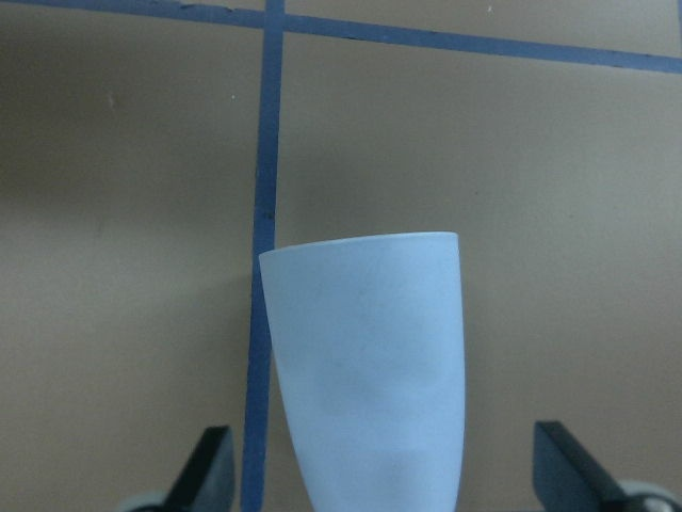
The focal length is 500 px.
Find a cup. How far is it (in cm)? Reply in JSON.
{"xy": [368, 373], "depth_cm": 16.9}
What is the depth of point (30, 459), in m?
0.21
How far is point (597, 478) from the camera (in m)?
0.11
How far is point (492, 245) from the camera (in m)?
0.25
